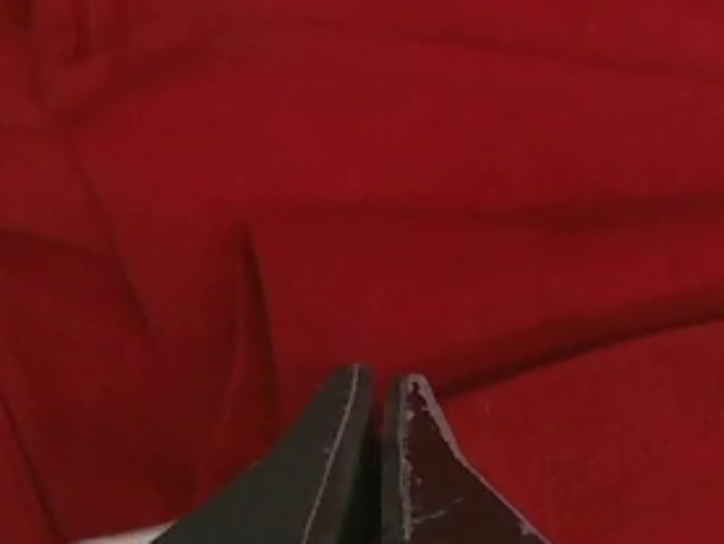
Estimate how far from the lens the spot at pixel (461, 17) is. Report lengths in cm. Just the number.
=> 20
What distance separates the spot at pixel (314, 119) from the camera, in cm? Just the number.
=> 19
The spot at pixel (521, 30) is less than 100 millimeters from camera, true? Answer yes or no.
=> no
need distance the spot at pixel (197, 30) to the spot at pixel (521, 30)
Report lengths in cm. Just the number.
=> 6
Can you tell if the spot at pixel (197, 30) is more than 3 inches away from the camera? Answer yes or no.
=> yes
